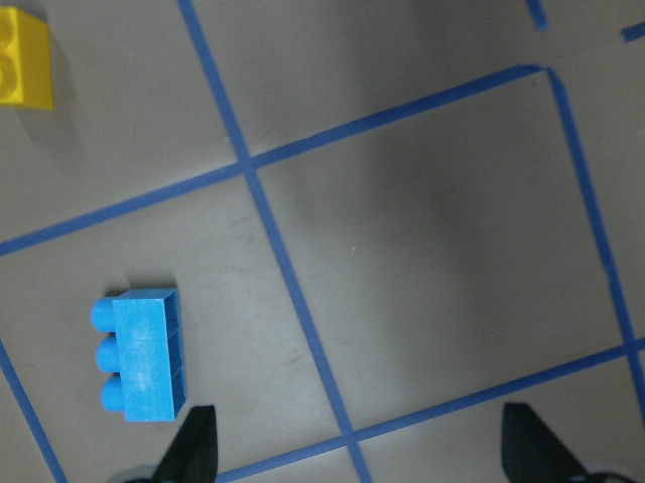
Determine whether the blue block is wider than 1in.
A. Yes
B. No
A. Yes
how long is the blue block
A. 3.9in
B. 7.0in
C. 2.2in
A. 3.9in
how far away is the blue block from the camera in this shot
A. 8.2in
B. 13.6in
C. 5.0in
B. 13.6in
